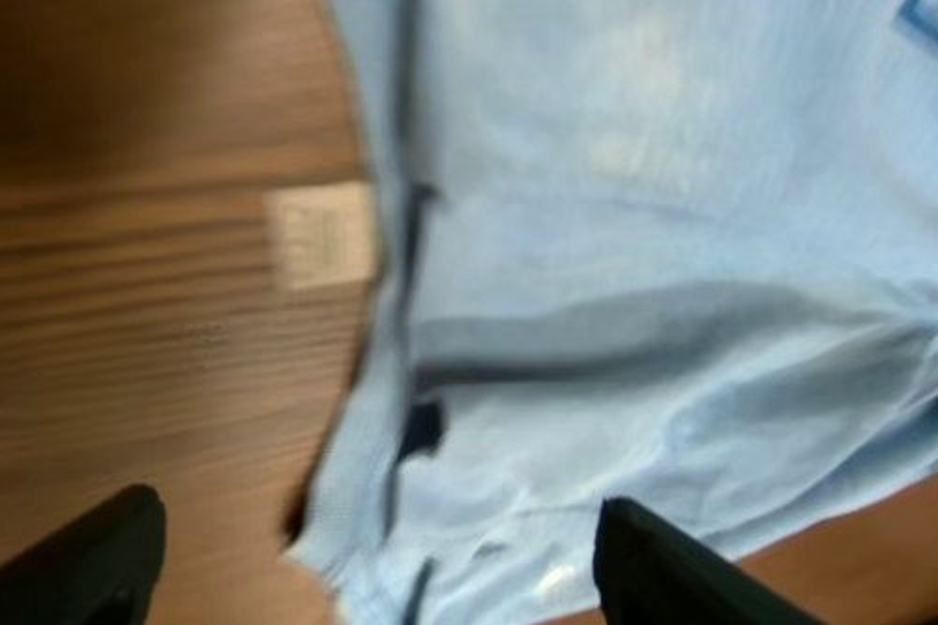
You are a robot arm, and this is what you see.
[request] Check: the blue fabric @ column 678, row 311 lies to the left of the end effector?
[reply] no
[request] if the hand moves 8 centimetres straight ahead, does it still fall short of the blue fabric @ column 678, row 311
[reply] yes
